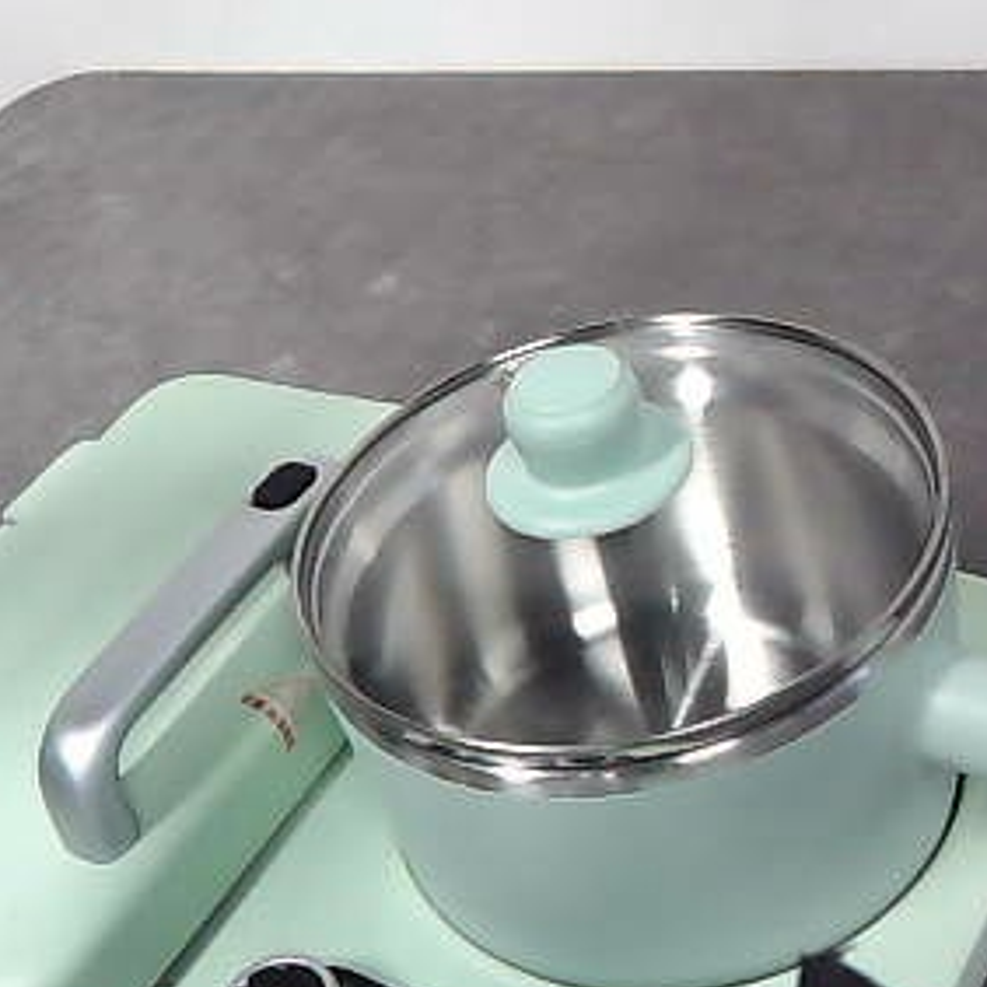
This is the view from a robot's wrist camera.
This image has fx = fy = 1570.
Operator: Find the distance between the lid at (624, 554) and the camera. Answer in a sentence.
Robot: I'd say 0.362 metres.
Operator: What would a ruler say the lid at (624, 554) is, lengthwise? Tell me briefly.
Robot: 0.154 metres.
